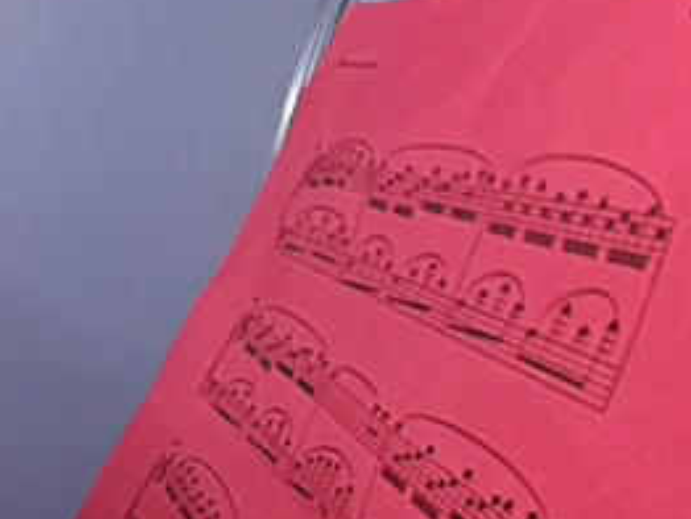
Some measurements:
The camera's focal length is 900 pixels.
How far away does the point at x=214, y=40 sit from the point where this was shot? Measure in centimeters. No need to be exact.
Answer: Its depth is about 77 centimeters.
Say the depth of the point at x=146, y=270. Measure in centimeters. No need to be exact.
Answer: Depth: 79 centimeters.
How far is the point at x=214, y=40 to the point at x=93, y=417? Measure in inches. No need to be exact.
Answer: Straight line: 14 inches.
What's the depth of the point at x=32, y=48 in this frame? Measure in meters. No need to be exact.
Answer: I'd say 0.67 meters.
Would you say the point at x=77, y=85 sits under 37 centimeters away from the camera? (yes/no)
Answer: no
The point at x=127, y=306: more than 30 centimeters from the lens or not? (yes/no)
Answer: yes
